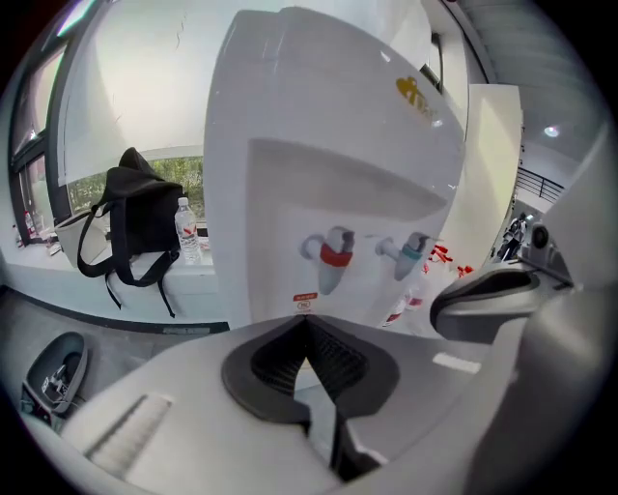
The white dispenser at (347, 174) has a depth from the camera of 0.116 metres.
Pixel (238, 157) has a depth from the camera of 0.094 metres.
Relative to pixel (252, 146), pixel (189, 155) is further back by 0.427 metres.
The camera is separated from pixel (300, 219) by 0.113 metres.
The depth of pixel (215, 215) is 0.106 metres.
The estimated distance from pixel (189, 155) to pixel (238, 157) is 0.762 metres.
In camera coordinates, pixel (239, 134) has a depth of 0.086 metres.
